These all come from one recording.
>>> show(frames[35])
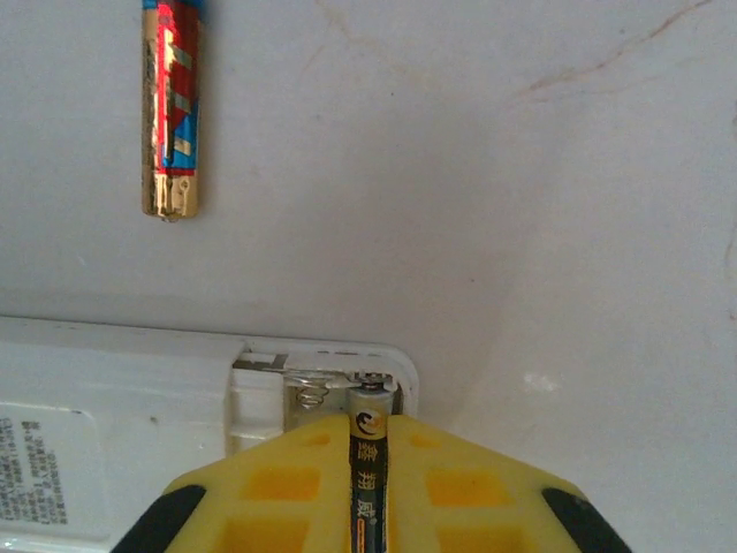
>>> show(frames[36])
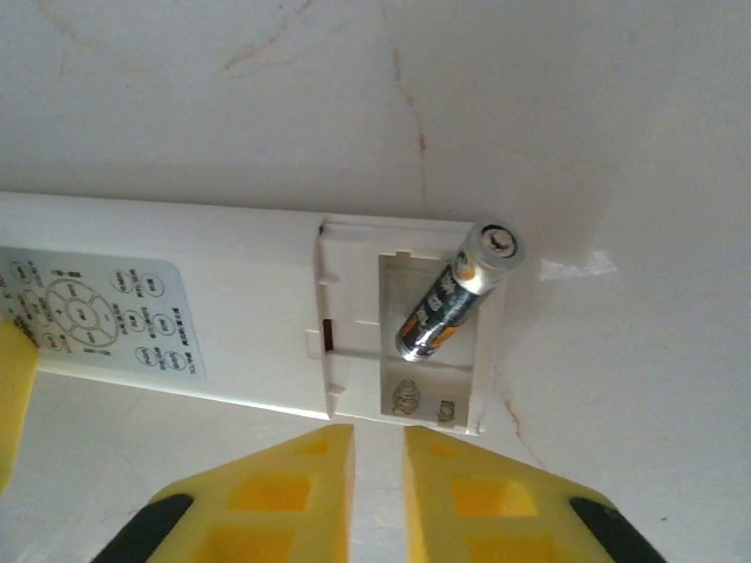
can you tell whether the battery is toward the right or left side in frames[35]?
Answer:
left
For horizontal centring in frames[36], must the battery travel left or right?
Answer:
left
